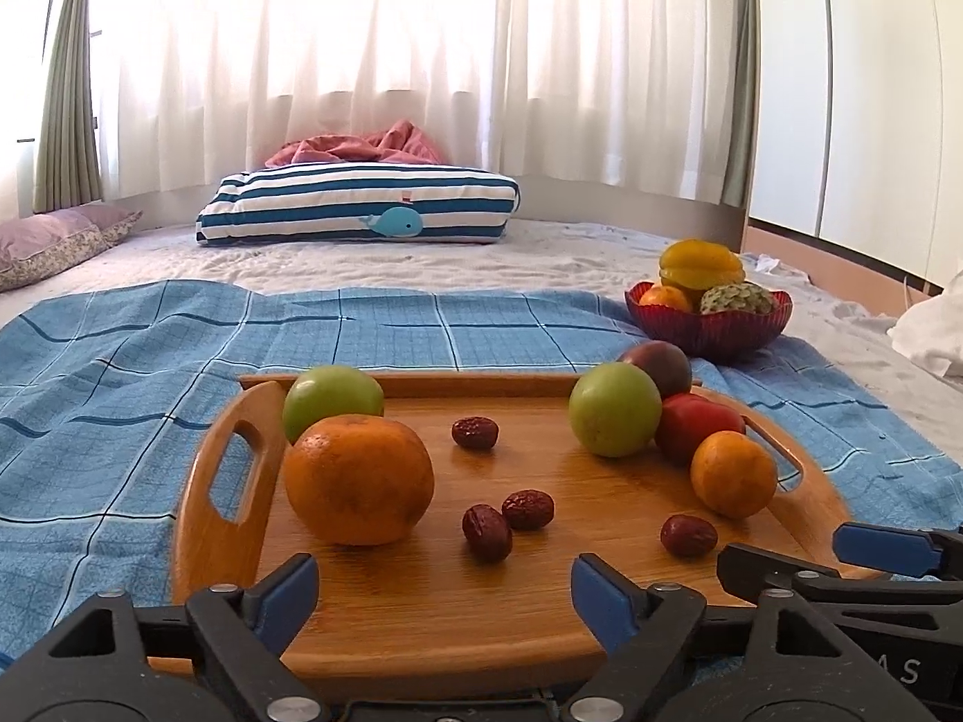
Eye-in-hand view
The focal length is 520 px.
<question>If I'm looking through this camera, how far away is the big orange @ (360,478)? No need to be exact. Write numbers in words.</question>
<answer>Two hundred five millimetres</answer>
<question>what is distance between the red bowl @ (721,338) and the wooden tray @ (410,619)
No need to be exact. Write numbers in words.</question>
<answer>Four hundred seventy-three millimetres</answer>
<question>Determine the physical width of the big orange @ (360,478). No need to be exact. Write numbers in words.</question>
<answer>Sixty-five millimetres</answer>
